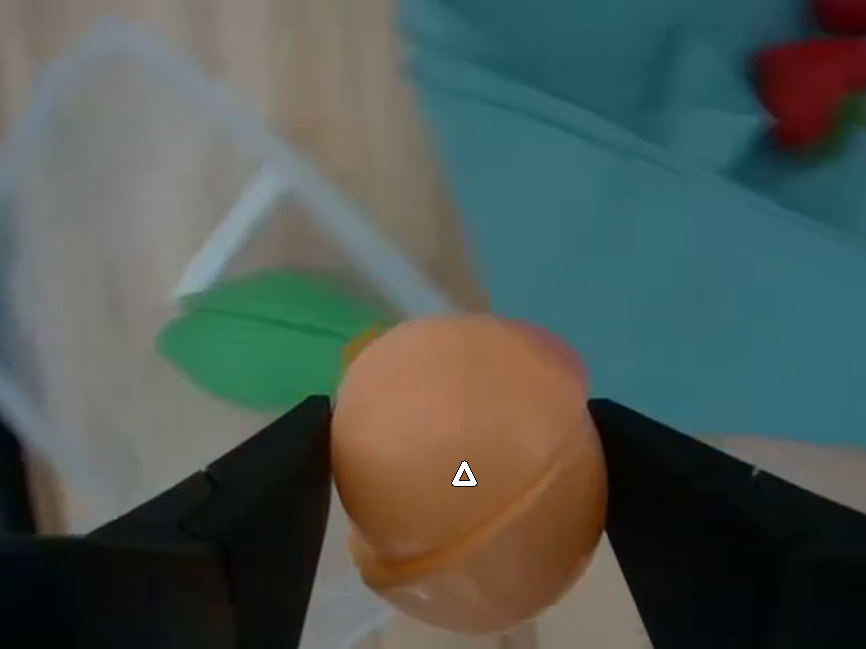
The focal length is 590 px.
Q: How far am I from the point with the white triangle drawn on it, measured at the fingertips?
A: 2.6 cm
